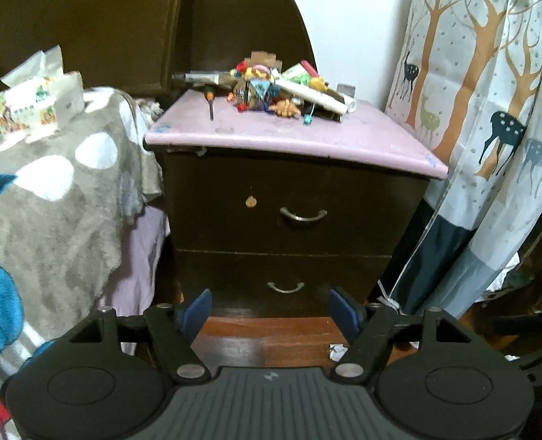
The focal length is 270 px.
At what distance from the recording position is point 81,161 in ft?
0.892

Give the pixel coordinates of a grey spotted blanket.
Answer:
(57, 188)

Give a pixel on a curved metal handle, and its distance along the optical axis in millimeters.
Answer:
(298, 218), 425 millimeters

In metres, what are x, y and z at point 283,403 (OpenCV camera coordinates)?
(0.003, 0.039, 0.048)

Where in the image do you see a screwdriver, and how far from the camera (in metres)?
[210, 102], 0.443 metres

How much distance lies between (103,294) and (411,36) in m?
0.748

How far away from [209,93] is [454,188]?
1.599ft

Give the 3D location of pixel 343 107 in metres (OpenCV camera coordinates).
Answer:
(0.123, -0.194, 0.425)

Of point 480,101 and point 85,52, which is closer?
point 480,101

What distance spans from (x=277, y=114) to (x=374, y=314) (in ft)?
1.313

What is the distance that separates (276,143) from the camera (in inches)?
13.80

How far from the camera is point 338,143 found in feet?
1.205

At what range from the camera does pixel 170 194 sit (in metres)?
0.395

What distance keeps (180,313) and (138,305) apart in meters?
0.334

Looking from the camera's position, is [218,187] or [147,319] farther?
[218,187]

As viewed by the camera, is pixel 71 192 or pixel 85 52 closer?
pixel 71 192

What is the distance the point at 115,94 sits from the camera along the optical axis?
39.3 cm

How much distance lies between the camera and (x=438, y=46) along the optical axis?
0.355 metres

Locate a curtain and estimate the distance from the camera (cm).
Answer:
(489,130), 32.5 cm

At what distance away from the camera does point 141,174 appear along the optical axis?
42.5 centimetres

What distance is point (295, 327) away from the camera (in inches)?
26.03
